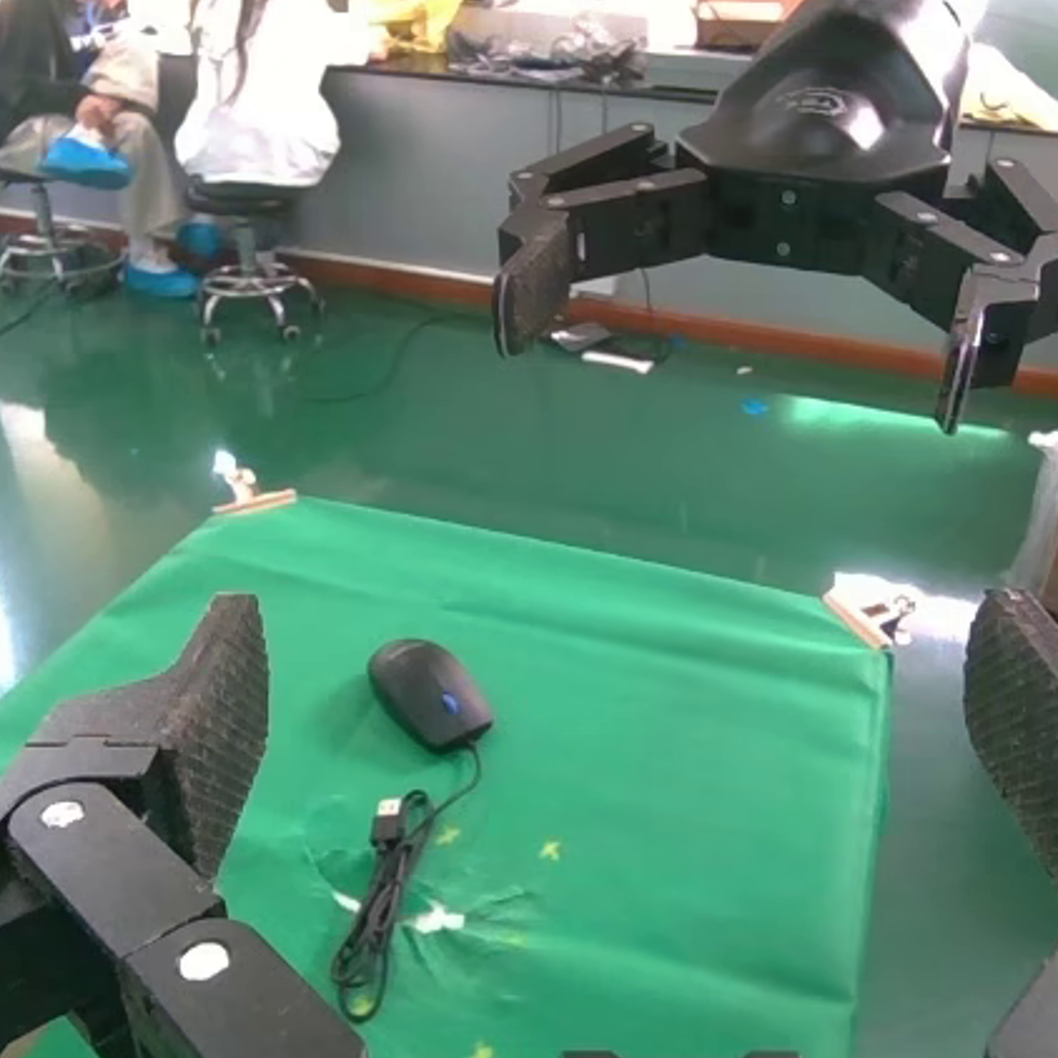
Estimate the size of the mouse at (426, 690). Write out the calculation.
True size ≈ 8.8 cm
Edges: (391, 642), (467, 745)
Apparent size = √((467 − 391)² + (745 − 642)²) = 128 px
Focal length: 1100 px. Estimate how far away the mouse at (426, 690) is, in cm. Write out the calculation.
Depth = focal length × true size / apparent size = 1100 × 8.8 / 128 = 75.6 cm
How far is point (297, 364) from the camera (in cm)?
318.0
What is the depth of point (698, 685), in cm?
80.0
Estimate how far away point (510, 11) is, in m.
3.155
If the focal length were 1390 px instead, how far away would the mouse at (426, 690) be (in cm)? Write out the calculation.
Depth = focal length × true size / apparent size = 1390 × 8.8 / 128 = 95.6 cm
